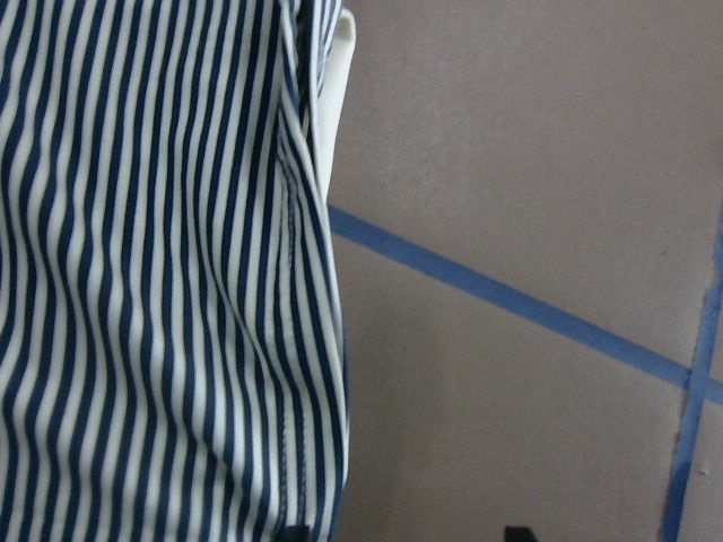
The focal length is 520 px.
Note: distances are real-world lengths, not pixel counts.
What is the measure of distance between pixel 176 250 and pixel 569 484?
0.180 m

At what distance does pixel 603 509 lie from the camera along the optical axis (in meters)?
0.217

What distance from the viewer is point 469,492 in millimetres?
202

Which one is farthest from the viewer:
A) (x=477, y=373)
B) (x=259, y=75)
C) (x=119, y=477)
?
(x=477, y=373)

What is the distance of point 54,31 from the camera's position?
176 mm

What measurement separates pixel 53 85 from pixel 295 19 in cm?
8.7

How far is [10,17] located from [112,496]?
6.30 inches

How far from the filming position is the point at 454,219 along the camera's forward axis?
0.718 ft

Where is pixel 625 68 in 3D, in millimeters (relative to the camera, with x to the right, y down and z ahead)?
(131, -100, 260)

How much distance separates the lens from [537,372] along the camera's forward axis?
21.9 centimetres

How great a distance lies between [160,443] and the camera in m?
0.164

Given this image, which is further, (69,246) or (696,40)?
(696,40)

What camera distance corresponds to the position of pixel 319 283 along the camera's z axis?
0.590 feet

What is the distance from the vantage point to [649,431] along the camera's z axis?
230mm

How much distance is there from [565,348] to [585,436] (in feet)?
0.123

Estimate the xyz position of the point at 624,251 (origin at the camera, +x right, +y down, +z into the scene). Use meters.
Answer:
(0.121, -0.008, 0.242)

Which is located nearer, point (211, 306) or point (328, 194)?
point (211, 306)

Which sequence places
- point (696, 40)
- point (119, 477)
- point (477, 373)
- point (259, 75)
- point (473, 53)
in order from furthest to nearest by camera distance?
point (696, 40) > point (473, 53) > point (477, 373) > point (259, 75) > point (119, 477)

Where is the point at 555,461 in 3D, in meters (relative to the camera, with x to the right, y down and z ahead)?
(0.079, 0.079, 0.214)

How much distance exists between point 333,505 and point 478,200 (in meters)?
0.133

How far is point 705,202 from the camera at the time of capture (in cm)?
26.1

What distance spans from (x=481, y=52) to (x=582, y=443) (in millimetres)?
177

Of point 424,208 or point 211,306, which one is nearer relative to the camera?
point 211,306
